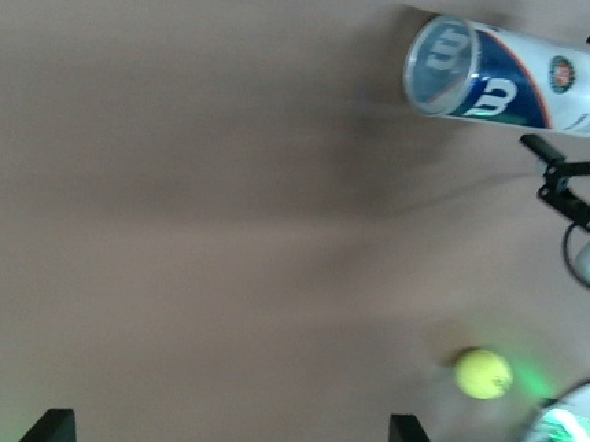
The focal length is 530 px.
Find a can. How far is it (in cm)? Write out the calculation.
Pixel: (468, 70)
Edge pixels: (512, 125), (524, 35)
Apparent span = √((524 - 512)² + (125 - 35)²) = 91 px
Physical span ≈ 6.5 cm
Depth = focal length × physical span / apparent span = 530 × 6.5 / 91 = 37.9 cm
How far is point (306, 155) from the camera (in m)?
0.464
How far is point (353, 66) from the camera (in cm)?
42.8
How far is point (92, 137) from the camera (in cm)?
39.0
